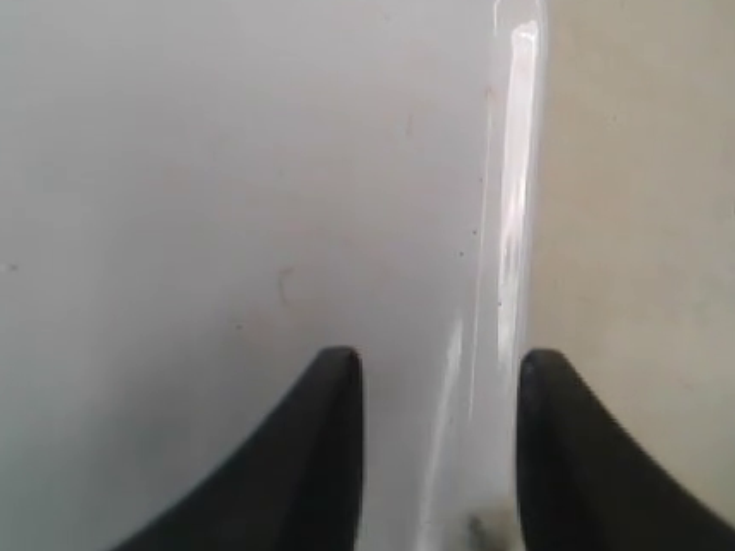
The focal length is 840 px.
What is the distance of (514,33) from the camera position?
0.256 m

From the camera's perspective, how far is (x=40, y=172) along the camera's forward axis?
0.158 meters

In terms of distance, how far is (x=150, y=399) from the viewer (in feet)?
0.601

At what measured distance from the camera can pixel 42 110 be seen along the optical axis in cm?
15.7

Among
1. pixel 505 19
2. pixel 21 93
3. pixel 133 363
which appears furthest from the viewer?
pixel 505 19

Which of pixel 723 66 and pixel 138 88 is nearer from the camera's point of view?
pixel 138 88

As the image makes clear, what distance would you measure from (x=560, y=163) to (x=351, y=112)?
113 millimetres

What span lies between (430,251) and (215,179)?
3.11 inches

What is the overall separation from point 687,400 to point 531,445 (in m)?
0.346

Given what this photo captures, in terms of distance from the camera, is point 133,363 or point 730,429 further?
point 730,429

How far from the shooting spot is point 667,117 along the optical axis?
0.363 metres

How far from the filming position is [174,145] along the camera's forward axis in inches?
6.98

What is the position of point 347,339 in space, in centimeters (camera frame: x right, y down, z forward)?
(-0.5, 1.6, 22.4)

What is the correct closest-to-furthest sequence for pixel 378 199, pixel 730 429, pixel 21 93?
pixel 21 93
pixel 378 199
pixel 730 429

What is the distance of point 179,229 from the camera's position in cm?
18.2

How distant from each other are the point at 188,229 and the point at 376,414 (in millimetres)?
83

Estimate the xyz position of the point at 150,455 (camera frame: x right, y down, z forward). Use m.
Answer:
(-0.045, 0.037, 0.186)

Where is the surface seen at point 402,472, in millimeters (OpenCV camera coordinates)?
(10, 56, 250)

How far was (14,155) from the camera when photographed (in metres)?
0.155

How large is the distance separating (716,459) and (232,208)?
1.211 feet

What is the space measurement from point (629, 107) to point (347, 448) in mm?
270

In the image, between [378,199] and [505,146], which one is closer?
[378,199]

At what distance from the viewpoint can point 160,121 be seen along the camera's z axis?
17.4 cm
